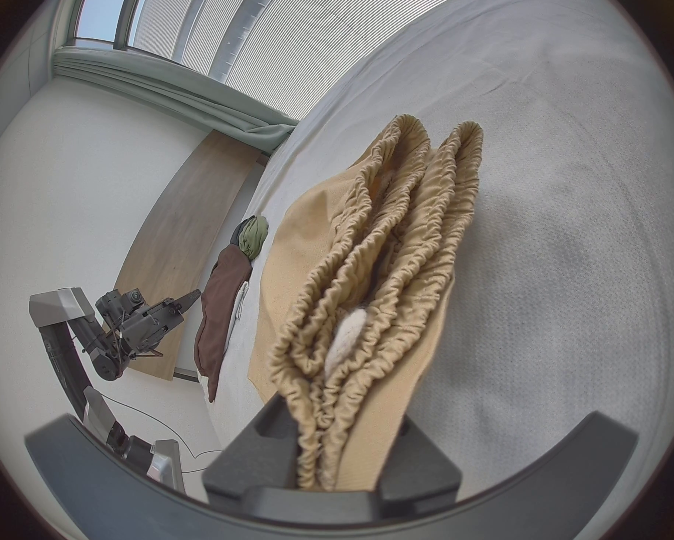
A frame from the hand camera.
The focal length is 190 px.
How far away does the surface at (363,114) sit from the point where this was shot? -> The camera is 0.262 metres from the surface at (363,114).
What is the distance between the camera and the surface at (239,394)? -> 0.253 metres from the camera.
Please identify which of the surface at (180,141) and the surface at (248,147) is nearest the camera. -> The closer one is the surface at (180,141).
